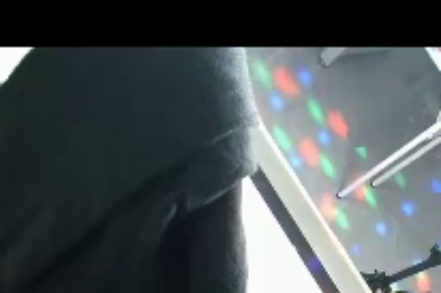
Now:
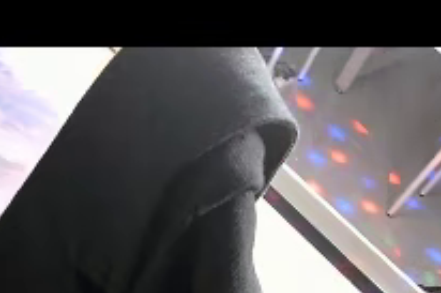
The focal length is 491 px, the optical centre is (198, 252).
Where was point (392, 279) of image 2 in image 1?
[335, 257]
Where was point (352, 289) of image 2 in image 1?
[297, 260]
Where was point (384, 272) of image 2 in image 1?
[329, 250]
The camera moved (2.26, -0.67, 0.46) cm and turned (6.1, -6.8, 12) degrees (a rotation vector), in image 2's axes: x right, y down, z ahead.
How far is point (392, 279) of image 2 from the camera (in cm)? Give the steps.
Same point in image 1: (335, 257)
Lens distortion: small
With the camera's turn undone = (335, 257) rotated by (-6.1, 6.8, -12) degrees = (404, 274)
Disparity in x = 404 − 392 = 12 px
Pixels from centre = 404 − 198 = 206 px
Depth = (focal length × move right − pixels from centre × move ahead) ÷ disparity = (491 × 2.26 − 206 × 0.46) ÷ 12 = (1109.66 − 94.76) ÷ 12 = 1014.9 ÷ 12 = 84.6 cm
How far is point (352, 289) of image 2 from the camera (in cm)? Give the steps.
Same point in image 1: (297, 260)
Lens distortion: small
With the camera's turn undone = (297, 260) rotated by (-6.1, 6.8, -12) degrees = (365, 285)
Disparity in x = 365 − 352 = 13 px
Pixels from centre = 365 − 198 = 167 px
Depth = (focal length × move right − pixels from centre × move ahead) ÷ disparity = (491 × 2.26 − 167 × 0.46) ÷ 13 = (1109.66 − 76.82) ÷ 13 = 1032.84 ÷ 13 = 79.4 cm
